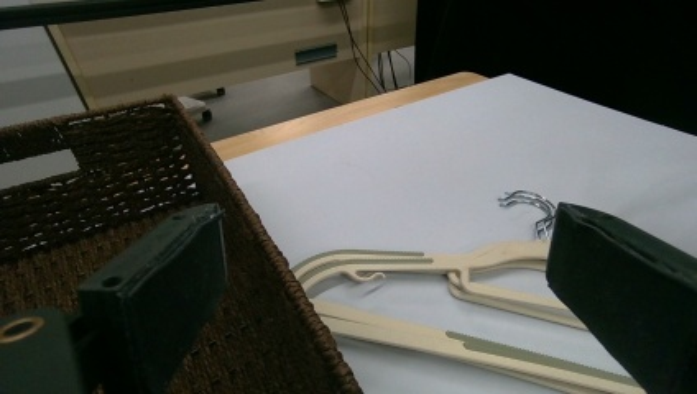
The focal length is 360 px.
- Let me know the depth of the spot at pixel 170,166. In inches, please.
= 14.3
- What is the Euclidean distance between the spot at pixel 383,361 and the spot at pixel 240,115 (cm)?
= 190.8
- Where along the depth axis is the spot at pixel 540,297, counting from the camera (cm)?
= 28.8
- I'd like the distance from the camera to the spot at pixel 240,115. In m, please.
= 1.963
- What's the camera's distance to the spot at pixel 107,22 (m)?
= 1.152
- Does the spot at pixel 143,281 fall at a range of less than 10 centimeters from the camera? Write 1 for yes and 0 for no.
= 1
